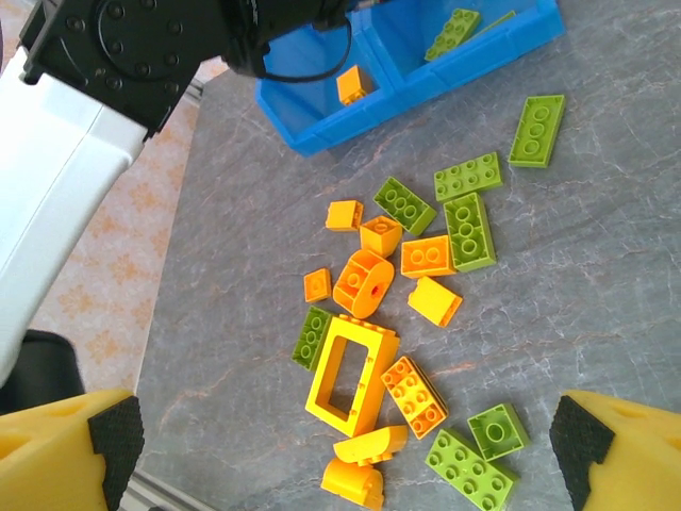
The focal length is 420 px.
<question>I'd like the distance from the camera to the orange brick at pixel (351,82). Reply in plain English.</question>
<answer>49.8 cm or so.</answer>
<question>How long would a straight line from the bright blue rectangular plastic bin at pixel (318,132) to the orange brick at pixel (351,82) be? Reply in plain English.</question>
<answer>I'd say 7.7 cm.</answer>
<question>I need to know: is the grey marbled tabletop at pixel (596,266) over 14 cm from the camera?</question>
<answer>yes</answer>
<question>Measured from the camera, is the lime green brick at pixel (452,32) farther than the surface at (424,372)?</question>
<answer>yes</answer>
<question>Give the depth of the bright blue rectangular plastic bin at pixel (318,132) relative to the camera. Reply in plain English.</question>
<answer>Looks like 48.3 cm.</answer>
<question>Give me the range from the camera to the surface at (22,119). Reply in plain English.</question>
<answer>Its depth is about 17.5 cm.</answer>
